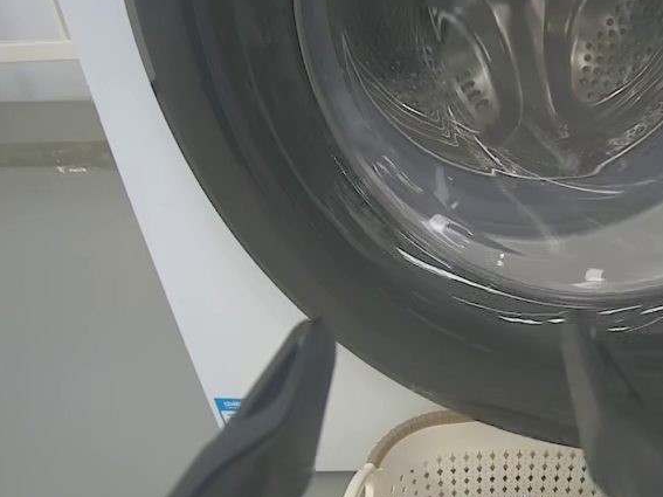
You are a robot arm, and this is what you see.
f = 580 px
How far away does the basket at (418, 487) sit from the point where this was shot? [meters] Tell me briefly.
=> Roughly 0.528 m.
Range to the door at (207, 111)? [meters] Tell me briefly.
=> I'd estimate 0.370 m.
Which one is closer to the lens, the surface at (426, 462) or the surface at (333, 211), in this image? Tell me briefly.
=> The surface at (333, 211) is nearer the lens.
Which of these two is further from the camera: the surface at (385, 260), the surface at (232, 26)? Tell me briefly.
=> The surface at (385, 260), I'd say.
